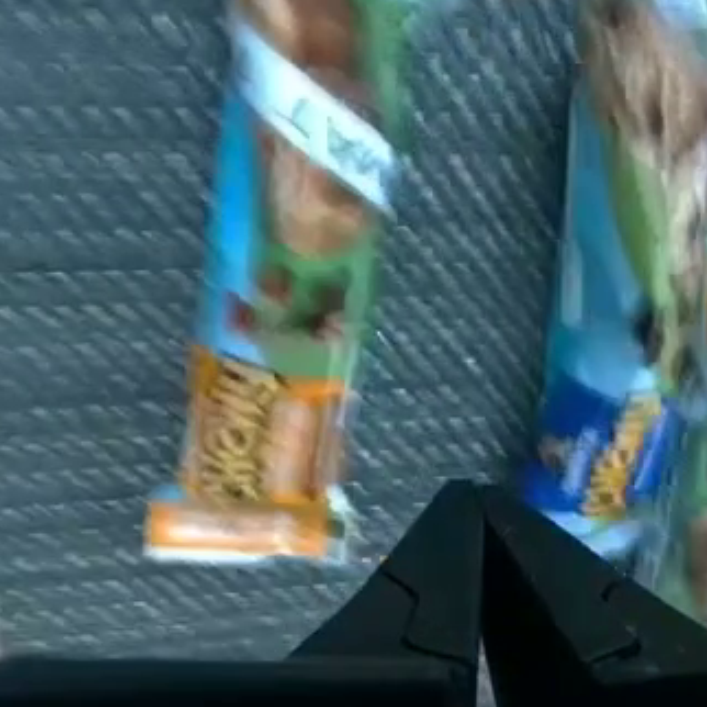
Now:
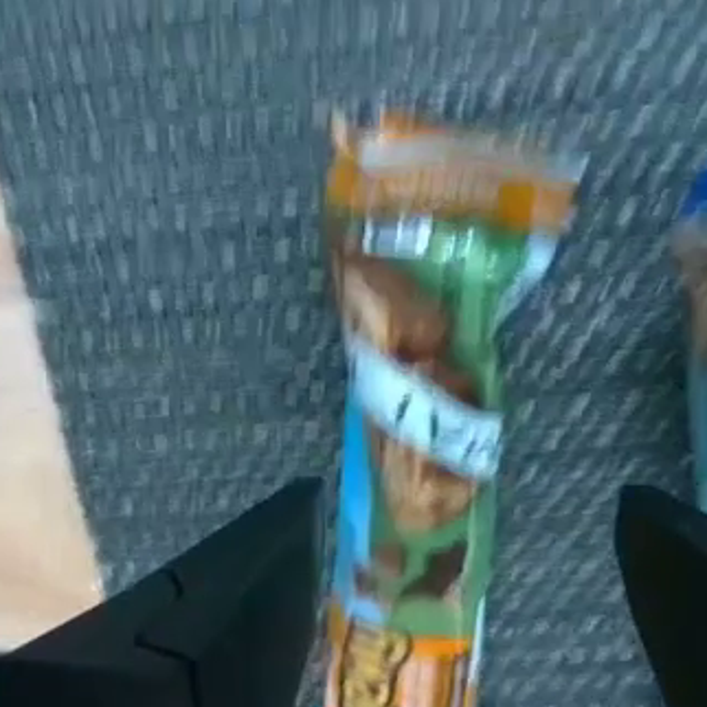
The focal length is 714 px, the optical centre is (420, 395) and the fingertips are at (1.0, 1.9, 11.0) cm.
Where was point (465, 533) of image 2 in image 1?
[348, 268]
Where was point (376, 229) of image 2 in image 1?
out of view
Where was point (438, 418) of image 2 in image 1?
[333, 127]
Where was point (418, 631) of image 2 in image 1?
[291, 373]
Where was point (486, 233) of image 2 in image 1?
out of view
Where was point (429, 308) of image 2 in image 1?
[333, 9]
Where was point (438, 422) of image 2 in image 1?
[333, 131]
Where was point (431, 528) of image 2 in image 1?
[316, 252]
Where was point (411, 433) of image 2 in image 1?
[304, 138]
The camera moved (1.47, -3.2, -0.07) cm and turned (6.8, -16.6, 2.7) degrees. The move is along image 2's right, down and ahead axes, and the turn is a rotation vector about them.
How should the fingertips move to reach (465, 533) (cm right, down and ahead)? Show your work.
Match in image 1: (348, 268)
Lens distortion: small
Corrected for the turn = (348, 268) rotated by (-6.8, 16.6, -2.7) degrees = (553, 352)
Shift in y = 352 - 533 = -181 px
Pixels from centre = 352 - 395 = -43 px
Depth = (focal length * move down - pixels from centre * move ahead) / shift = (714 * (-3.2) - (-43) * (-0.07)) / (-181) = (-2284.8 - 3.01) / (-181) = -2287.81 / (-181) = 12.6 cm
Right of the camera = (x - centre x) * depth / focal length = (465 - 420) * 12.6 / 714 = 0.8 cm
Down from the camera = (y - centre y) * depth / focal length = (533 - 395) * 12.6 / 714 = 2.4 cm
From the fingertips = (right, down, depth) - fingertips = (0.8, 2.4, 12.6) - (1.0, 1.9, 11.0) = (-0.2, 0.5, 1.6) cm
Between the fingers? maybe
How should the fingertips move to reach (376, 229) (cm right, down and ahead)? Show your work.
Match in image 1: out of view, so can't triangulate
Estimated depth ~ 11.3 cm
Right of the camera = (x - centre x) * depth / focal length = (376 - 420) * 11.3 / 714 = -0.7 cm
Down from the camera = (y - centre y) * depth / focal length = (229 - 395) * 11.3 / 714 = -2.6 cm
From the fingertips = (right, down, depth) - fingertips = (-0.7, -2.6, 11.3) - (1.0, 1.9, 11.0) = (-1.7, -4.5, 0.3) cm
Between the fingers? no
